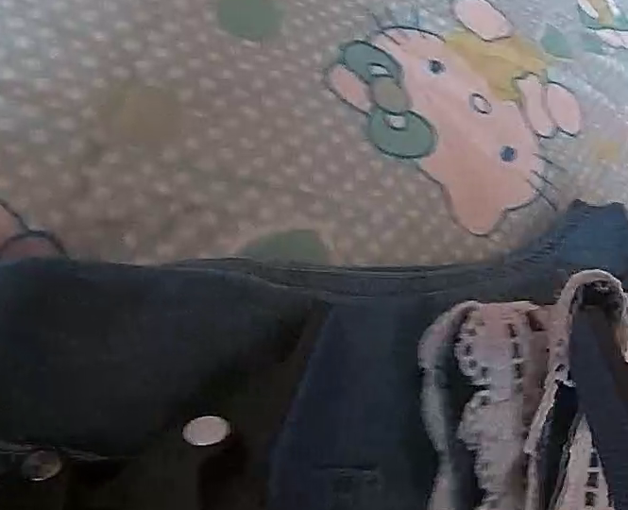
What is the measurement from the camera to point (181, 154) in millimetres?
139

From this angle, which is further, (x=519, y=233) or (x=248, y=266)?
(x=519, y=233)

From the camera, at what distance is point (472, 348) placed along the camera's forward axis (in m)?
0.126

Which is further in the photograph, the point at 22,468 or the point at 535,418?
the point at 535,418

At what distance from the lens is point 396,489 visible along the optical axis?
0.121m

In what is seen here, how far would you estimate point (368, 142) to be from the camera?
173 millimetres

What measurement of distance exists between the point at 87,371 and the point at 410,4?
0.178 metres

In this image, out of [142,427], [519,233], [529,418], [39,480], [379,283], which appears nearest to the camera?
[39,480]

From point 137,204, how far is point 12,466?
6.6 cm

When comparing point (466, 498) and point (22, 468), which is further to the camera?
point (466, 498)

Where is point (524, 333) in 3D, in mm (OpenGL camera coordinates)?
(48, -19, -127)

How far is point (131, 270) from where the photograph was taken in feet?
0.340

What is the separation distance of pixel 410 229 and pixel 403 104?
45mm

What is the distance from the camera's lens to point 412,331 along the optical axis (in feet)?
0.456

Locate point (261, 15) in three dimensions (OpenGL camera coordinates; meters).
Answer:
(-0.018, 0.071, -0.165)

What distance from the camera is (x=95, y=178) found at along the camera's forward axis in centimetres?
12.5

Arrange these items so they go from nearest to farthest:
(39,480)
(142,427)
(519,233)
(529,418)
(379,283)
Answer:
(39,480)
(142,427)
(529,418)
(379,283)
(519,233)

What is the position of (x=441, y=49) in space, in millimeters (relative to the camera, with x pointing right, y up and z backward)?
(47, 78, -208)

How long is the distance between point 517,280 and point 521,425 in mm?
60

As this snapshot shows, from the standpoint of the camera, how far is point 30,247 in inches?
4.44

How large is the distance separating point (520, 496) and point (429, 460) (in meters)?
0.022

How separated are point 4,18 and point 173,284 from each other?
80mm

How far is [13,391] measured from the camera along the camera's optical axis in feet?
0.283
